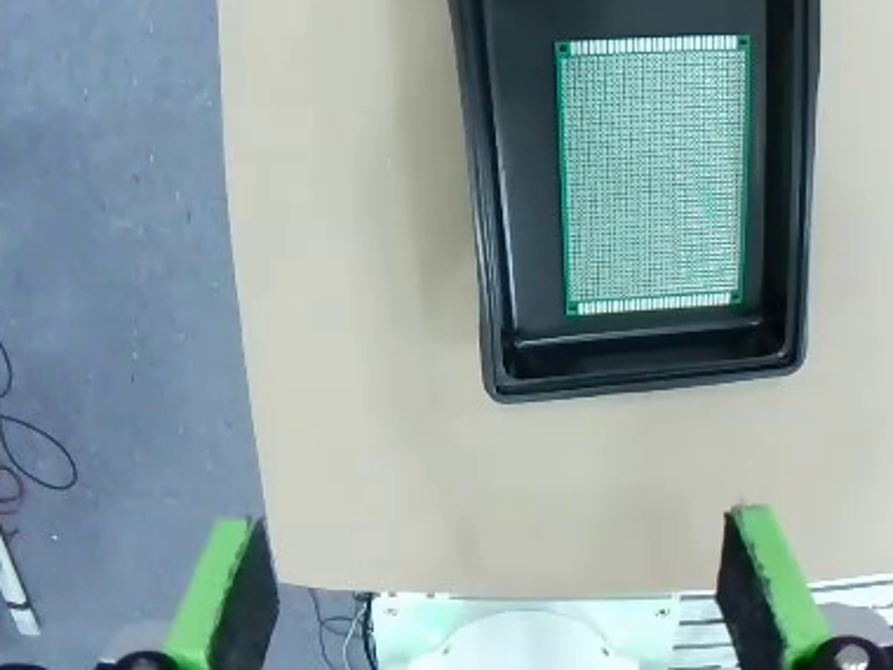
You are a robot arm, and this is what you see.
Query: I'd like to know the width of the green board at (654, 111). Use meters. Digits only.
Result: 0.081
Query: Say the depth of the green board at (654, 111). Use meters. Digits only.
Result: 0.339
